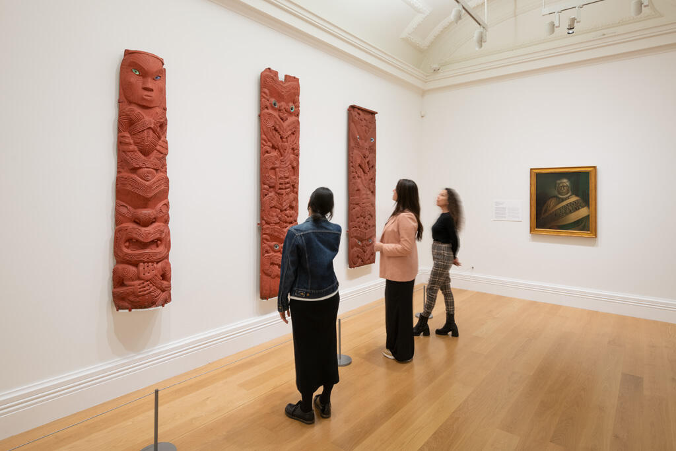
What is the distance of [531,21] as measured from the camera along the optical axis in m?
6.73

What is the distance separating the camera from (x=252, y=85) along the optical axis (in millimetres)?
4469

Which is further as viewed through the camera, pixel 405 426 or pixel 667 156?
pixel 667 156

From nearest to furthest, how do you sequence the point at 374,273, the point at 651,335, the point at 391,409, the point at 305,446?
the point at 305,446
the point at 391,409
the point at 651,335
the point at 374,273

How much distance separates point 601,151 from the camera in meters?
6.14

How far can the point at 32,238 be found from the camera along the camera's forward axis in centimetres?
294

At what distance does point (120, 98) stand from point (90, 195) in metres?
0.86

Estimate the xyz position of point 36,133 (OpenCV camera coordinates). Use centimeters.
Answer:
(-229, -70, 293)

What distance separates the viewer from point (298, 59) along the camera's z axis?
5.04 metres

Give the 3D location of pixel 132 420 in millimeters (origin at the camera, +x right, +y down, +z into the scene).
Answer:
(-1619, 1534, 3033)

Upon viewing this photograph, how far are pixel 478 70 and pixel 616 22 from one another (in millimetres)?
2101

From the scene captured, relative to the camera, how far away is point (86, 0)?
10.4 ft

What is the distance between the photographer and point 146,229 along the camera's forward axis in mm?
3350

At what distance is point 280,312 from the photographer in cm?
285

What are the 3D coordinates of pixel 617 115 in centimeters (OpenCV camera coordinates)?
(435, -172, 600)

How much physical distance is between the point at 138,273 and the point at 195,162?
4.13 ft

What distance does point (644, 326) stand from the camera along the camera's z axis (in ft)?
17.9

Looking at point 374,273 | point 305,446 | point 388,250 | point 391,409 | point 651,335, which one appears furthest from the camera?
point 374,273

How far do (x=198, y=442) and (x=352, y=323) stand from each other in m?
2.95

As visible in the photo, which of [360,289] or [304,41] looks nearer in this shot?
[304,41]

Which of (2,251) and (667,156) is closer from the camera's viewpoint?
(2,251)

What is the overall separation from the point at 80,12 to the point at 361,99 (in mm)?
4002

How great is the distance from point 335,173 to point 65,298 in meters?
3.66
